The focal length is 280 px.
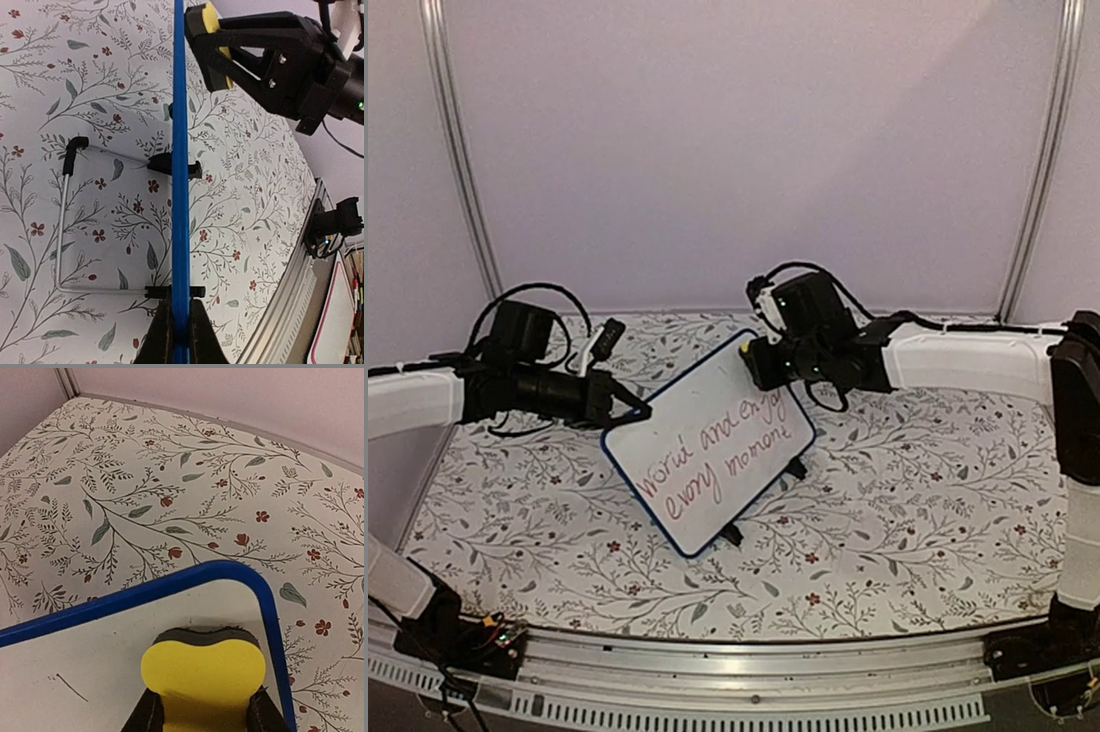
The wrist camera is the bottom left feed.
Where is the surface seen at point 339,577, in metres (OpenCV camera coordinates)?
(0.164, 0.030, 0.262)

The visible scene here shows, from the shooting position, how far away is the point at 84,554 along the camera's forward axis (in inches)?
12.57

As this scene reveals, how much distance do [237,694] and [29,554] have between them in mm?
336

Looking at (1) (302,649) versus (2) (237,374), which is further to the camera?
(2) (237,374)

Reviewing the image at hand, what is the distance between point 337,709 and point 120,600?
22.9 cm

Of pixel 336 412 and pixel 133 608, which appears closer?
pixel 133 608

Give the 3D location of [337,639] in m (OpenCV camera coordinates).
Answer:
(0.147, 0.087, 0.231)

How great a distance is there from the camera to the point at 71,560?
318mm

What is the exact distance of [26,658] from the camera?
9.4 cm

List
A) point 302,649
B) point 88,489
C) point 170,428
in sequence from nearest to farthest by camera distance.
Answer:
point 302,649 < point 88,489 < point 170,428

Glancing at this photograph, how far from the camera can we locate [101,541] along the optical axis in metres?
0.326

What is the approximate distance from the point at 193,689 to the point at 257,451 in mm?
360

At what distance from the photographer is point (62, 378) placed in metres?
0.545

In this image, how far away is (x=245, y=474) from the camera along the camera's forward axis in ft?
1.152

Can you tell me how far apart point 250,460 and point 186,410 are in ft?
0.582

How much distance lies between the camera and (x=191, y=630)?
9.4cm

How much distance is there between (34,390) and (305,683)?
0.721m

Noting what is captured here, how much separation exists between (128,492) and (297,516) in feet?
0.702

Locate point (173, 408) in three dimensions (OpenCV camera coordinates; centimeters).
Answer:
(-1.9, -25.6, 46.7)

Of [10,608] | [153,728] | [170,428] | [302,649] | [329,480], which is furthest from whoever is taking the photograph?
[170,428]

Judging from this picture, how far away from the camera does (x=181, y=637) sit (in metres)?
0.086

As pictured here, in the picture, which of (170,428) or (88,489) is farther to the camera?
(170,428)

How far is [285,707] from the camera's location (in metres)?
0.108
